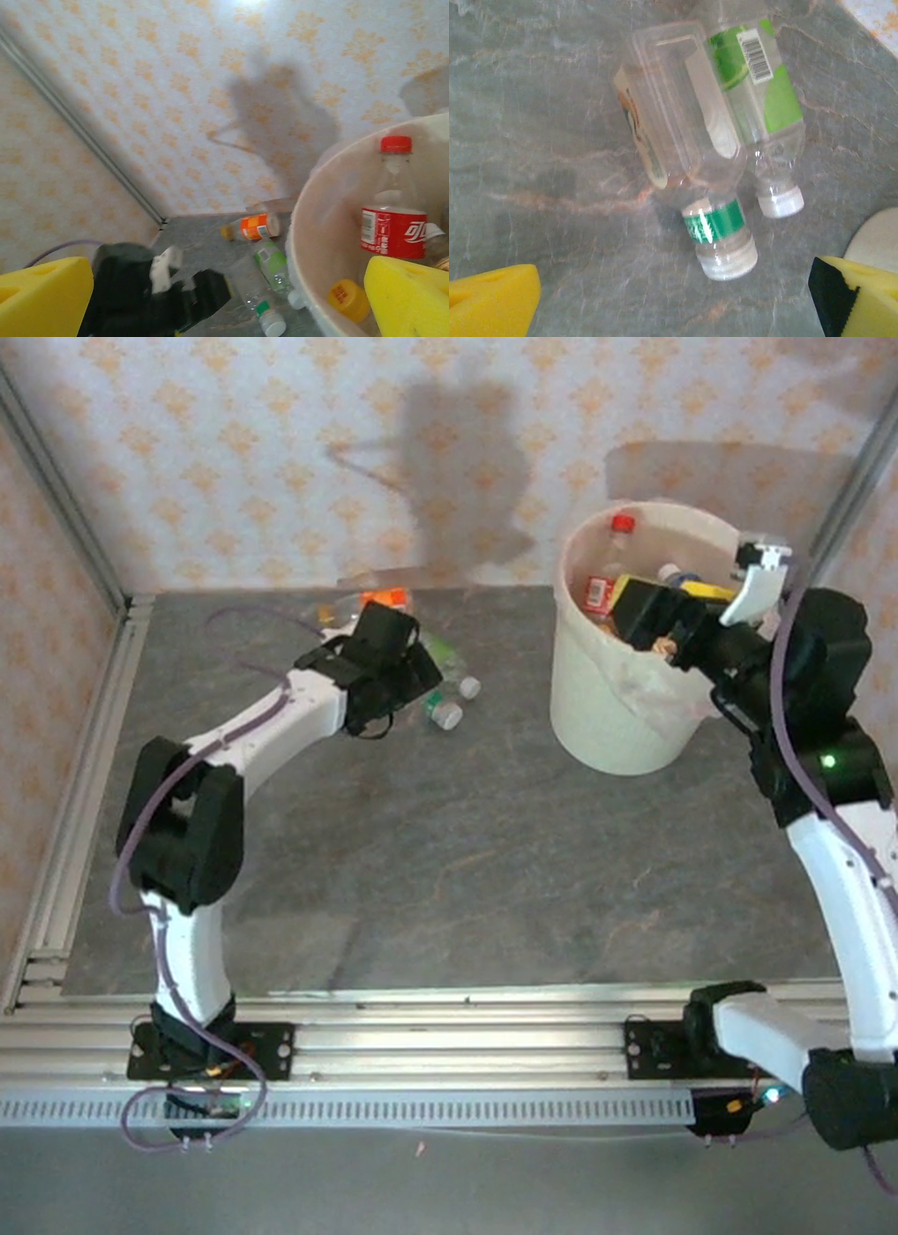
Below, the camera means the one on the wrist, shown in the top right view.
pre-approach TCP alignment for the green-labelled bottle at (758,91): right: 5.4 cm / up: 3.9 cm
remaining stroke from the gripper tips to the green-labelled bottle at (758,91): 11.5 cm
